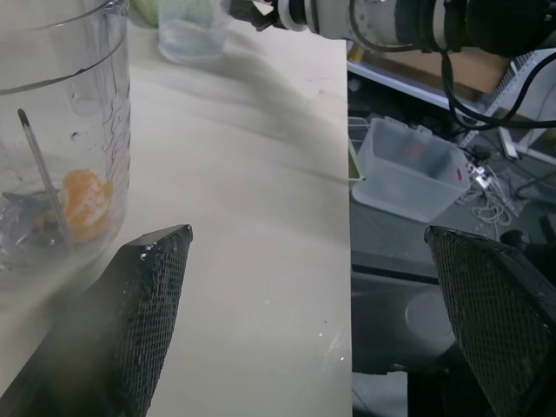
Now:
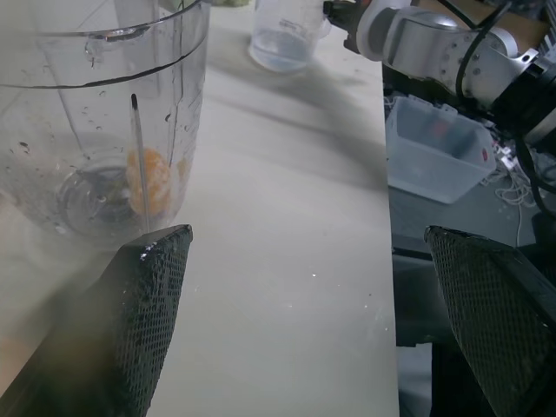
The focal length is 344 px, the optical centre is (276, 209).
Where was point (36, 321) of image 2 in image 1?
out of view
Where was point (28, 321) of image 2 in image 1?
out of view
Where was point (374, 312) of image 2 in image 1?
[331, 338]
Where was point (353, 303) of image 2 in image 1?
[308, 330]
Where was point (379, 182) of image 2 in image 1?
[340, 203]
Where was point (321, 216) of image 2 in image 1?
[279, 239]
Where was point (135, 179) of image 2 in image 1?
[64, 203]
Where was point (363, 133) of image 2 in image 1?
[326, 154]
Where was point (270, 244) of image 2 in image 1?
[223, 269]
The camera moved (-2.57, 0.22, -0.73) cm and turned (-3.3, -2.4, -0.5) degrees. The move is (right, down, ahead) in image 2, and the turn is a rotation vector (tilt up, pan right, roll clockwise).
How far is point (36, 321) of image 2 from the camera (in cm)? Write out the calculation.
Match in image 1: out of view, so can't triangulate
Depth ~ 21.5 cm
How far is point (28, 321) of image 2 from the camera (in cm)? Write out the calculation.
Match in image 1: out of view, so can't triangulate
Depth ~ 21.4 cm
